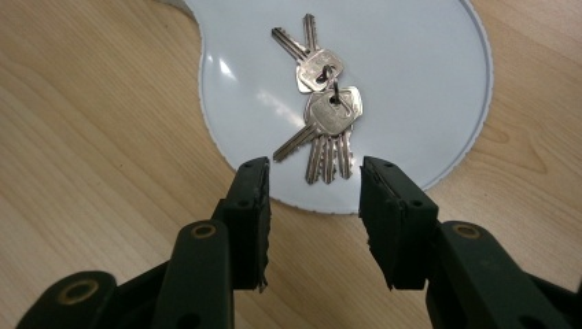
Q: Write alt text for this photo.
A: Silver keys lie on a white rounded surface on a wood-grain table, between the open black jaws of a gripper.
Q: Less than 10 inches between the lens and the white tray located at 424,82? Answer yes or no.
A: yes
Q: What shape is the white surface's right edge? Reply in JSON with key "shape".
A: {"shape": "curved"}
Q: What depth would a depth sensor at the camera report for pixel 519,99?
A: 6.8 inches
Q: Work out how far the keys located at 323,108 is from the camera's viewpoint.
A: 6.6 inches
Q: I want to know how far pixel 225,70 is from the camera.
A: 7.2 inches
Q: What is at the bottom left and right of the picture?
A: Those are the black jaws of a gripper.
